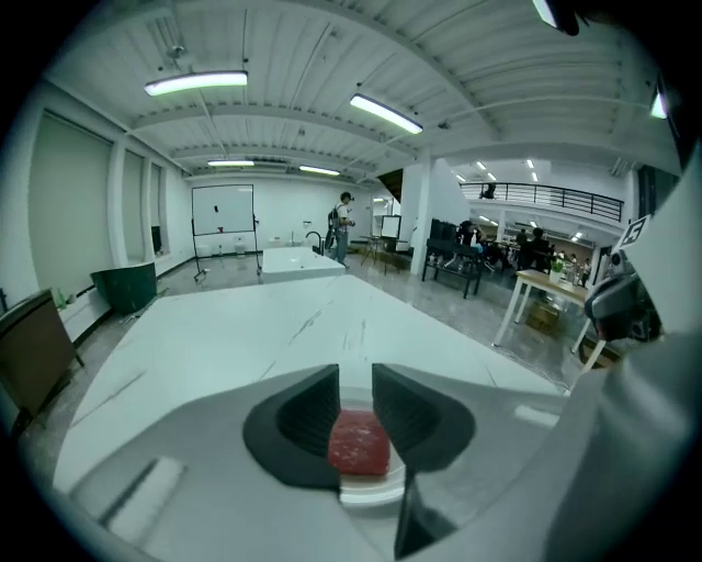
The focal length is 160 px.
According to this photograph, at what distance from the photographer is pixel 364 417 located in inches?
6.22

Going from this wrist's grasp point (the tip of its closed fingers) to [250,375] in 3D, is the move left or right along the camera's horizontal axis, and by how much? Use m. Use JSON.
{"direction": "left", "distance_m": 0.160}

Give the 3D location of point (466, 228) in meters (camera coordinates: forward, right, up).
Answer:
(3.399, 2.724, 1.262)

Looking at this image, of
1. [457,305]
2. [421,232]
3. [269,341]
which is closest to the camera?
[269,341]

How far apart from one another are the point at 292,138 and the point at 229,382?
4.656 meters

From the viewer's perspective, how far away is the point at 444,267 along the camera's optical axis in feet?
9.898

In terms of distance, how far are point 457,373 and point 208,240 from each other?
6438 mm

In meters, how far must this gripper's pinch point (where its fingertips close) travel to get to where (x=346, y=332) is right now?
0.229

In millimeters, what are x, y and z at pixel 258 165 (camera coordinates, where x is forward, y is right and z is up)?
(3994, -2875, 3539)

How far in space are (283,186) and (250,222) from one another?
2.720 m

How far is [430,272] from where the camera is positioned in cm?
371.3

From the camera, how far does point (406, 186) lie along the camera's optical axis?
3.940m

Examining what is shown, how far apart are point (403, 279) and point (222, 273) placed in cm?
404.5

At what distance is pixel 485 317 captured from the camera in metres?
1.912

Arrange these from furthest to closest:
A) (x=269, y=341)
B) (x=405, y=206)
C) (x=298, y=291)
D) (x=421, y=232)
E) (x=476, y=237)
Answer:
1. (x=405, y=206)
2. (x=421, y=232)
3. (x=476, y=237)
4. (x=298, y=291)
5. (x=269, y=341)

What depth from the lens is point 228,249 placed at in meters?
4.602

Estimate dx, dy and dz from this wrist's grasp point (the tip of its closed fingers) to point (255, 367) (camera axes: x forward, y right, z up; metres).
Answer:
(0.109, -0.161, -0.081)

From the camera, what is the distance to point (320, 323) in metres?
0.356

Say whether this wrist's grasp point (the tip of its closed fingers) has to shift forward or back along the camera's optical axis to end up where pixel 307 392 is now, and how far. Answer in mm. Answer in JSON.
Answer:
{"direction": "back", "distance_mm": 28}

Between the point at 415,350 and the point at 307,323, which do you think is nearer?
the point at 415,350

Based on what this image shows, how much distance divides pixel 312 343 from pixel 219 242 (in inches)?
239.29

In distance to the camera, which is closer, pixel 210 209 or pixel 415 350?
pixel 415 350

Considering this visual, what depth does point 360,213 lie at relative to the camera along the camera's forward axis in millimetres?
5968

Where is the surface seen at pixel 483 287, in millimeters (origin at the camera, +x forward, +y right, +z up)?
(2624, 2439, -105)

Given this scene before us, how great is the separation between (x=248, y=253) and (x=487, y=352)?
19.851 ft

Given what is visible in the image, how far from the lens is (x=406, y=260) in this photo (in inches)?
172.19
